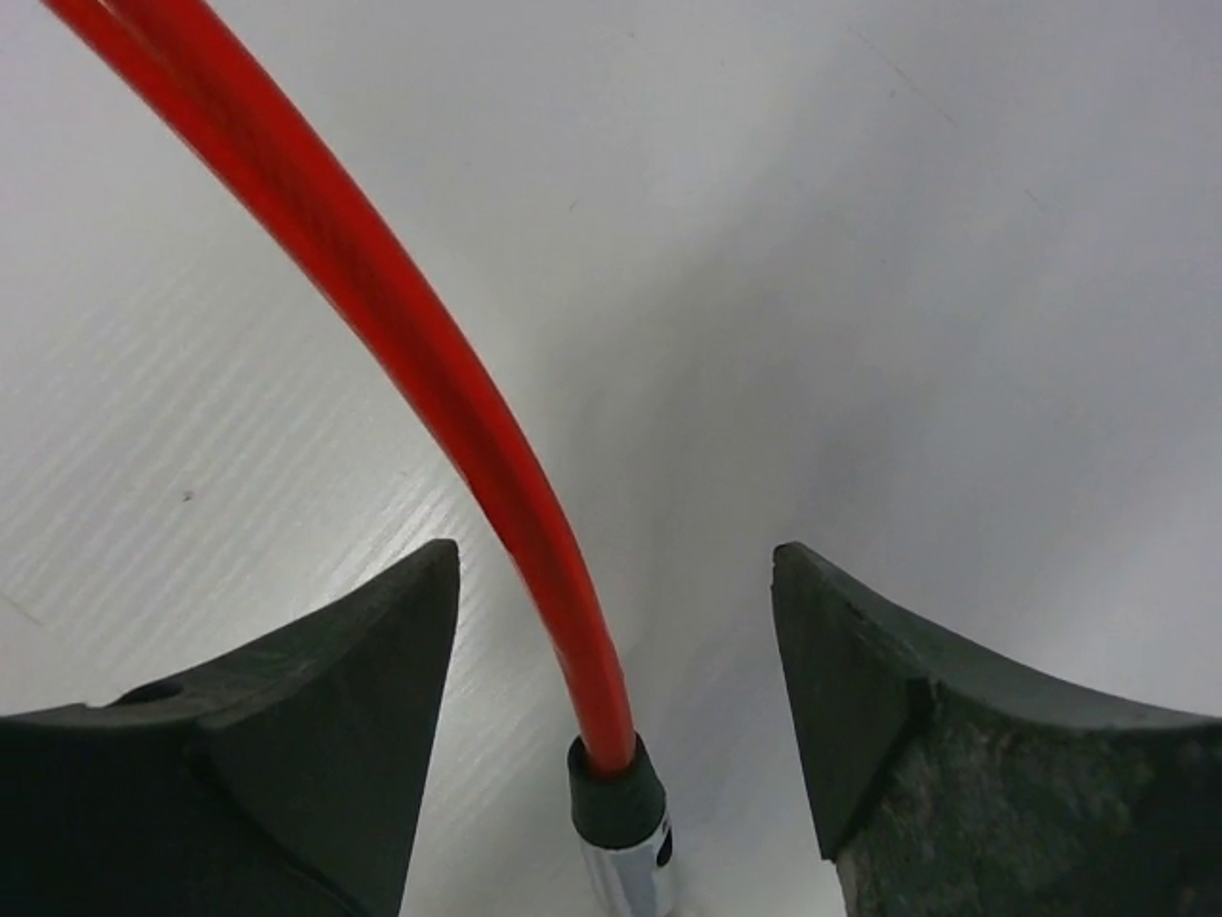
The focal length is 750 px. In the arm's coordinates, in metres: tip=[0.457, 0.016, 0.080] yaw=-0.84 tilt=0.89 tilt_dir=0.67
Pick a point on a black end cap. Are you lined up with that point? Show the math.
Black end cap: pixel (621, 807)
Going straight down, the gripper lands at: (600, 533)
Gap right in the picture: about 0.003 m
Gap up in the picture: about -0.060 m
Picture right, in the arm's axes = (cos(yaw), sin(yaw)) = (cos(-0.84), sin(-0.84)) = (0.667, -0.745)
Picture up, in the arm's axes = (-sin(yaw), cos(yaw)) = (0.745, 0.667)
Move = gap right * picture right + gap up * picture up = 0.003 * (0.667, -0.745) + (-0.060) * (0.745, 0.667) = (-0.043, -0.042) m
New position = tip + move = (0.457, 0.016) + (-0.043, -0.042) = (0.414, -0.026) m
Distance to move = sqrt((-0.043)^2 + (-0.042)^2) = 0.060 m
Lined up (within 0.02 m)? 0.060 >= 0.02, so no
